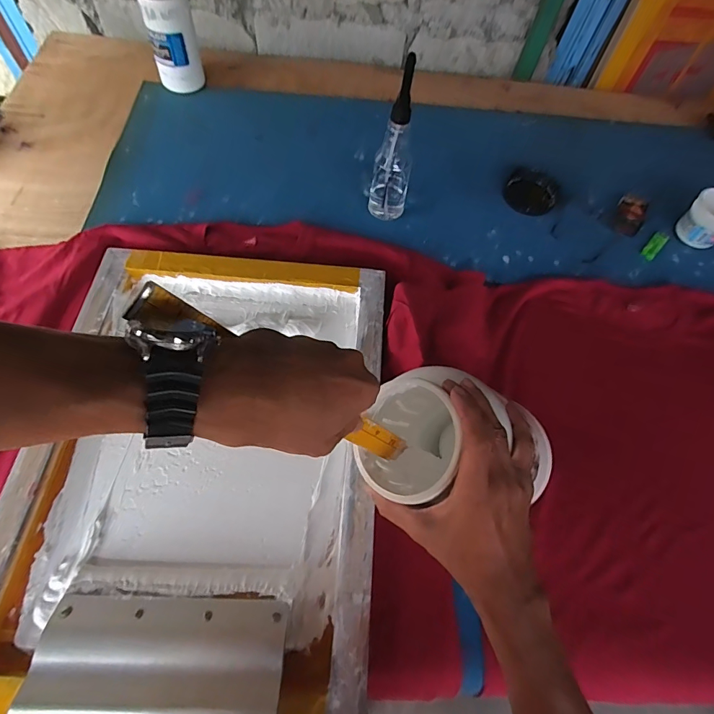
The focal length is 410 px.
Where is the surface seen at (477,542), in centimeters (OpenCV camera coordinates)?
(9.2, 14.2, 31.4)

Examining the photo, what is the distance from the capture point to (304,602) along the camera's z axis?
492 millimetres

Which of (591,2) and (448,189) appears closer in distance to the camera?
(448,189)

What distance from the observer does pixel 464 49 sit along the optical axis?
1.110 meters

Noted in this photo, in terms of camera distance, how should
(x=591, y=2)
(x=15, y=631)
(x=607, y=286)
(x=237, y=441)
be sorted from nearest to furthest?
(x=237, y=441) < (x=15, y=631) < (x=607, y=286) < (x=591, y=2)

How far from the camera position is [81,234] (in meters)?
0.719

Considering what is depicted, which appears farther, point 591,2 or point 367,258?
point 591,2

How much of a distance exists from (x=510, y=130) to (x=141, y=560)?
1088mm

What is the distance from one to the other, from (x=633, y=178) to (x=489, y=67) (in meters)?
0.543

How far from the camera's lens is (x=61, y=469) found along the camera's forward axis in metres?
0.545

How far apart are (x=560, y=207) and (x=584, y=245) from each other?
103 mm

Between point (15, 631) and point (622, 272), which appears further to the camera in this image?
point (622, 272)

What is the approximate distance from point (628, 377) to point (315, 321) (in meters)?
0.506

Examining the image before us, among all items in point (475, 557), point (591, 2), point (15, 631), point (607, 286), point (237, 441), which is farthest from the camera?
point (591, 2)

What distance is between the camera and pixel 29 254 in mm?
723

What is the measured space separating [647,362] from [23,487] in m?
0.907

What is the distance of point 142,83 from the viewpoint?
0.924 metres

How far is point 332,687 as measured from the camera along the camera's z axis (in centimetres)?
43.7

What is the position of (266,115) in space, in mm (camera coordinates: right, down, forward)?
(-201, -538, 913)

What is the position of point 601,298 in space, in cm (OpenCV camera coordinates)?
(42.7, -10.2, 71.8)

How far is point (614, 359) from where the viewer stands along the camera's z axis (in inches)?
26.07

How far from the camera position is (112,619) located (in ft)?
1.473

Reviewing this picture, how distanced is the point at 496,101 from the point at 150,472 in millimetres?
1091
